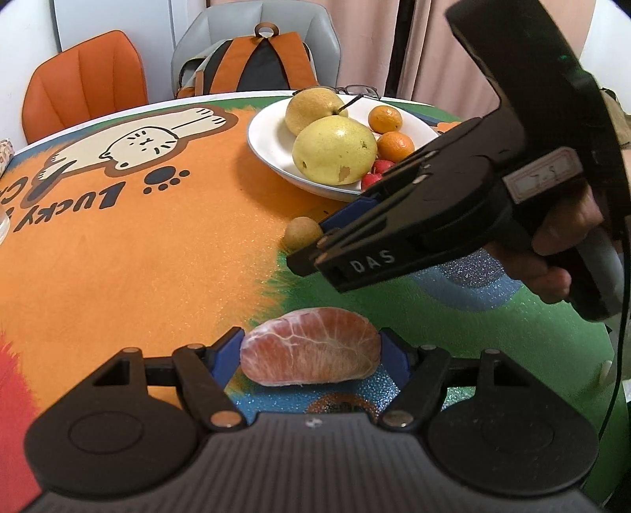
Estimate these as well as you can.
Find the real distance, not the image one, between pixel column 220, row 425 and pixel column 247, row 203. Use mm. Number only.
221

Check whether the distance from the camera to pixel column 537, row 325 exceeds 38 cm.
no

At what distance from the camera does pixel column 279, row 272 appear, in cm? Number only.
21.2

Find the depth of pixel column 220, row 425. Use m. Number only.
0.056

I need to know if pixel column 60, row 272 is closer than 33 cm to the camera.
yes

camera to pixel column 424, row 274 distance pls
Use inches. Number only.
8.6

